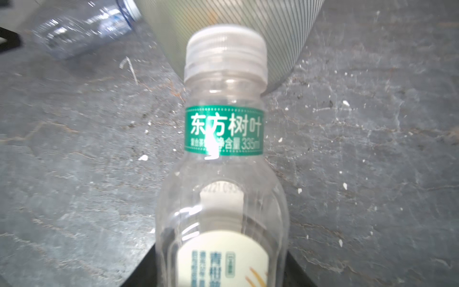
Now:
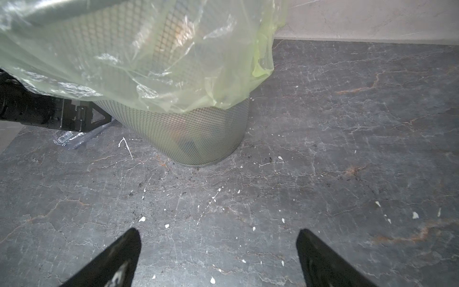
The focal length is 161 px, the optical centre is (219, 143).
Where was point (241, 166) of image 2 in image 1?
[286, 108]
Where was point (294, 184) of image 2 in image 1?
[365, 140]
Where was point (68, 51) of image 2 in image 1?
moved
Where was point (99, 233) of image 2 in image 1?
[87, 167]
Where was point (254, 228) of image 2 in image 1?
[300, 190]
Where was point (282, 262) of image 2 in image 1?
[339, 241]
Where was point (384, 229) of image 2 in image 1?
out of view
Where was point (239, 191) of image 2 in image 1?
[280, 140]
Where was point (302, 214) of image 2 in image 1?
[376, 181]
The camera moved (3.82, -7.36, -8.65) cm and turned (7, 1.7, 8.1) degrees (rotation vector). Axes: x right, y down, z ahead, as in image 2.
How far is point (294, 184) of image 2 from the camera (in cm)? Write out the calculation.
In image 1: (365, 140)
Lens distortion: small
Corrected for the turn = (365, 140) rotated by (-7, -1.7, -8.1) degrees = (356, 140)
Parallax in x = 356 - 294 = 62 px
Pixels from centre = 356 - 219 = 137 px
Depth = (focal length × move right - pixels from centre × move ahead) / parallax = (161 × 3.82 - 137 × (-8.65)) / 62 = (615.02 - (-1185.05)) / 62 = 1800.07 / 62 = 29.0 cm
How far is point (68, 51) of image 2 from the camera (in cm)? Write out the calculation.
In image 1: it moved, so can't triangulate
Depth ≈ 8.5 cm
